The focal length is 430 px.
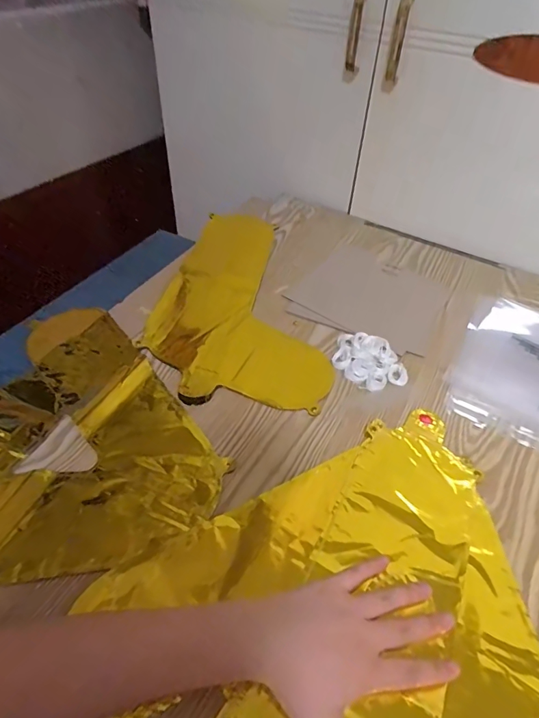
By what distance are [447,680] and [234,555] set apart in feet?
0.591

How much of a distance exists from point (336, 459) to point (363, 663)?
0.579ft

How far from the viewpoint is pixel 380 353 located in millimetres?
528

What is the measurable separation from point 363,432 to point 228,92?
3.334ft

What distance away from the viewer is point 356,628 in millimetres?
320

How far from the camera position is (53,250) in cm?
92.2

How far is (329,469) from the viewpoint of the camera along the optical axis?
1.426 feet

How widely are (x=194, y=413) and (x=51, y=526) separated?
0.560 feet

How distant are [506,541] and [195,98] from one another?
110.0cm

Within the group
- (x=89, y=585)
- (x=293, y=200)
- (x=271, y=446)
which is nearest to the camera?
(x=89, y=585)

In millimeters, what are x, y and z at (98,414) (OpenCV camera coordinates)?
(-184, 60, 468)

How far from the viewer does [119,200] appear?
106.8 centimetres

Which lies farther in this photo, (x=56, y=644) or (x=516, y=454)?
(x=516, y=454)

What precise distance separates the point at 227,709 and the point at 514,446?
0.368m

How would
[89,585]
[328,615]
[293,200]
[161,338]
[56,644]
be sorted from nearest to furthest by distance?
[56,644], [328,615], [89,585], [161,338], [293,200]

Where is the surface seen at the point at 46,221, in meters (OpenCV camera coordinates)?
(-0.446, -0.276, 0.866)

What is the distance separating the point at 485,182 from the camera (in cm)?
72.2

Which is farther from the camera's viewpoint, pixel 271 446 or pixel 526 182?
pixel 526 182

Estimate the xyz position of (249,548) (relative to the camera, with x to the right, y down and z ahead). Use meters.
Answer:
(-0.017, 0.164, 0.374)

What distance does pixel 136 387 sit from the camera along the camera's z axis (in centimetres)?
49.5

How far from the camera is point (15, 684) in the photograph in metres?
0.256

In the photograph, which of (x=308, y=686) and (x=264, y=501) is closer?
(x=308, y=686)

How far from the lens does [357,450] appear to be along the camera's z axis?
45.2 cm
